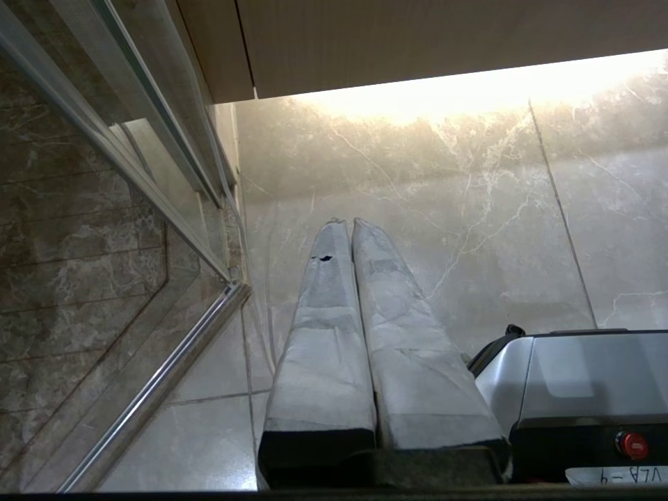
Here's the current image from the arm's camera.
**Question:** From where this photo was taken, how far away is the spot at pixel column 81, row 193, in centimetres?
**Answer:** 75.5

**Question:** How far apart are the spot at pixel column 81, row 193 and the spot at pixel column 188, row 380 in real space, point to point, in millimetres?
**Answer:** 366

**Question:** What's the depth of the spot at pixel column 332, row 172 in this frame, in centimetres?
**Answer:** 80.4

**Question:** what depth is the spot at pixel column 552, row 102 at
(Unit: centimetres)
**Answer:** 86.2

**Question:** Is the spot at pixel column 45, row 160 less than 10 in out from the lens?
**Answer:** no

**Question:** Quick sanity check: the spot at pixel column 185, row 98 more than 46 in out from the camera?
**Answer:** no

